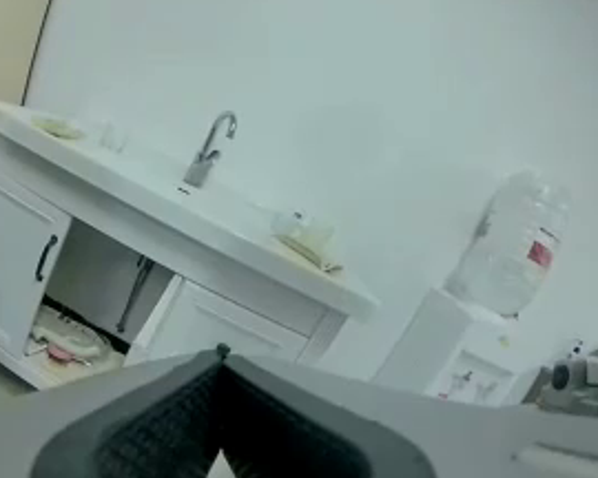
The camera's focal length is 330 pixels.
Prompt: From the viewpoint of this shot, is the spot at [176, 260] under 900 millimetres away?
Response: yes

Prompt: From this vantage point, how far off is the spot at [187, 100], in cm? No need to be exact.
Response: Maybe 100 centimetres.

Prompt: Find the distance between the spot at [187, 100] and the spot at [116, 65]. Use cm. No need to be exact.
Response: Estimated: 30 centimetres.

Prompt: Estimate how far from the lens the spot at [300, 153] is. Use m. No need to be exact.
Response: Close to 1.08 metres.

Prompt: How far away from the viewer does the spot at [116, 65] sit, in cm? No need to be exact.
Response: Roughly 94 centimetres from the viewpoint.

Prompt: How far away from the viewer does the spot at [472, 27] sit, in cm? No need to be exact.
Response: The camera is 106 centimetres from the spot at [472, 27].

